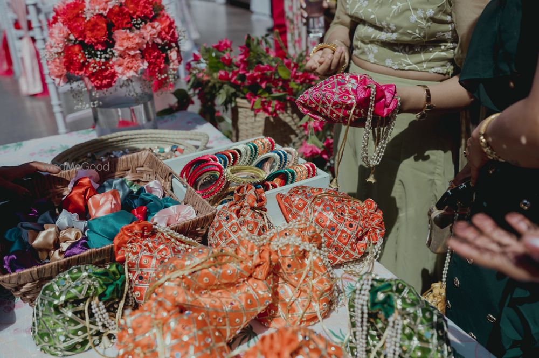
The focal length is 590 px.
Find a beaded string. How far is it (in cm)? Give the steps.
Location: (382, 137)
Edge pixels: (369, 181), (375, 88)
Size in pixels = √((375 − 369)² + (181 − 88)²) = 93 px
Physical size ≈ 17.5 cm
Distance from the camera = focal length × physical size / size in pixels = 590 × 17.5 / 93 = 111.0 cm
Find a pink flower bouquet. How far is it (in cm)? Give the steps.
Location: (247, 77)
Edge pixels: (189, 75), (316, 79)
Size in pixels = √((316 − 189)² + (79 − 75)²) = 127 px
Physical size ≈ 39.2 cm
Distance from the camera = focal length × physical size / size in pixels = 590 × 39.2 / 127 = 182.1 cm
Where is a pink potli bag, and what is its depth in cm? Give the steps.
Location: (355, 111)
Edge pixels: (318, 83), (388, 140)
Size in pixels = √((388 − 318)² + (140 − 83)²) = 90 px
Physical size ≈ 15.8 cm
Distance from the camera = focal length × physical size / size in pixels = 590 × 15.8 / 90 = 103.6 cm
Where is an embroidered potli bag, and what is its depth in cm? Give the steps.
Location: (219, 285)
Edge pixels: (152, 282), (269, 286)
Size in pixels = √((269 − 152)² + (286 − 282)²) = 117 px
Physical size ≈ 16.4 cm
Distance from the camera = focal length × physical size / size in pixels = 590 × 16.4 / 117 = 82.7 cm
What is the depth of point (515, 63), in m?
0.89
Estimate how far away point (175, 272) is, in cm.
80.2
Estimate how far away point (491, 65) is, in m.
0.93
